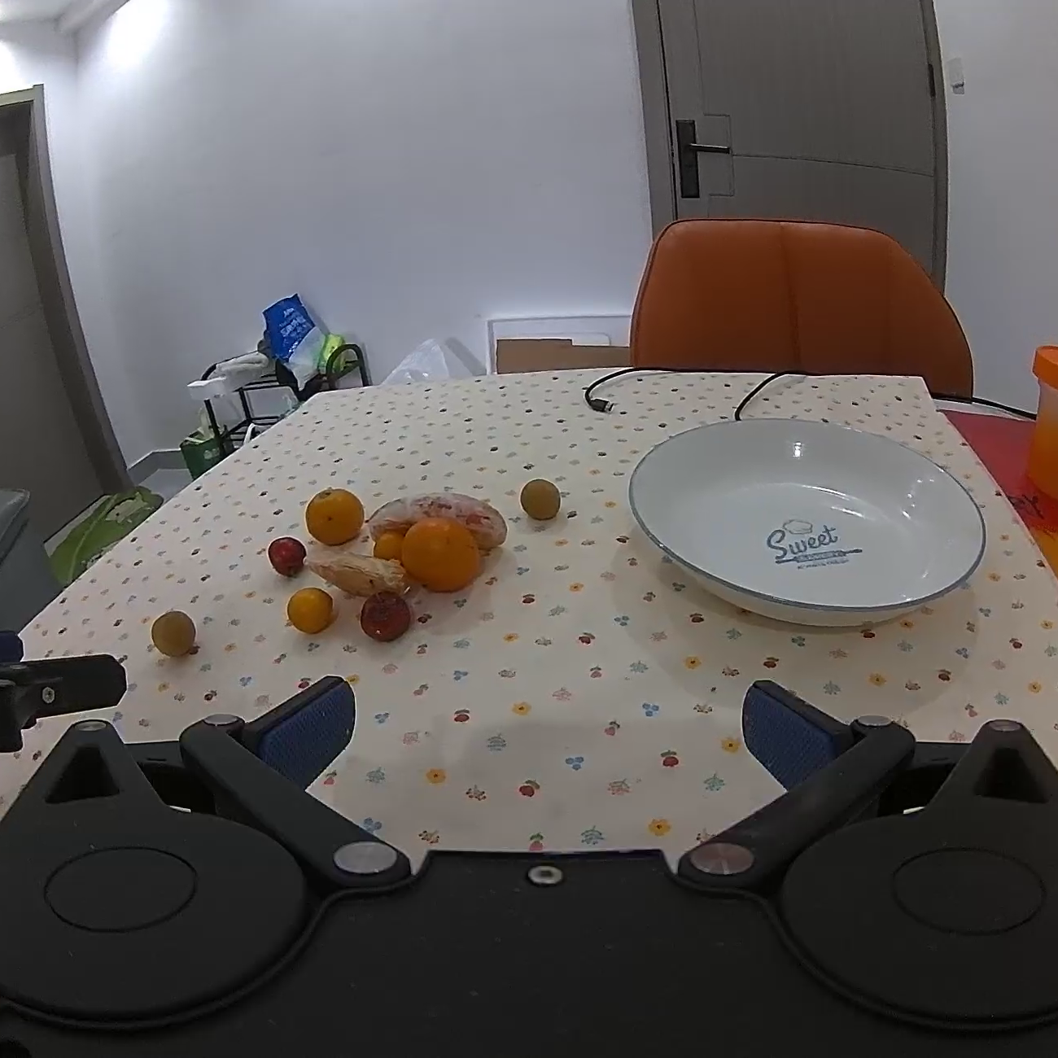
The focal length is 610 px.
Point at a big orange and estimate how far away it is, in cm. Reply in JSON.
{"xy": [439, 553], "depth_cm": 31.8}
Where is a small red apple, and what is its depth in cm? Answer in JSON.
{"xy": [286, 553], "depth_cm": 35.9}
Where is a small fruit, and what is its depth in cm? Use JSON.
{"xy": [335, 516], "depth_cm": 37.9}
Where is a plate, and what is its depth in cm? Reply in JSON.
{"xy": [806, 523], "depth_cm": 35.0}
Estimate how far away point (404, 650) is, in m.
0.300
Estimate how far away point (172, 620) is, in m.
0.301
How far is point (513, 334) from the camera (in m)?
1.817
